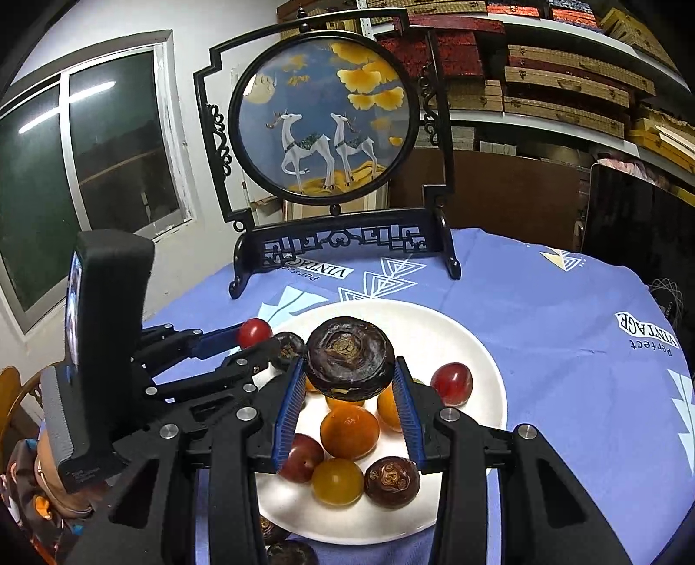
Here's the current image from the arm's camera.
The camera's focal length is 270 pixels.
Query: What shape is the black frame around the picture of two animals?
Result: Round
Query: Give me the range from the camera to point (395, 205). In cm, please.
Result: 117.5
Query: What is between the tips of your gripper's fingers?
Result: A dark brown, round fruit or vegetable
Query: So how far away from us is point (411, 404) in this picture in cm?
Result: 8.5
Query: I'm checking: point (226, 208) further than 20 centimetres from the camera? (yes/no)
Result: yes
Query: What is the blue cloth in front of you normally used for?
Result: Covering a table
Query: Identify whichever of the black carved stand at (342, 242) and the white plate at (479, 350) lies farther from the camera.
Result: black carved stand
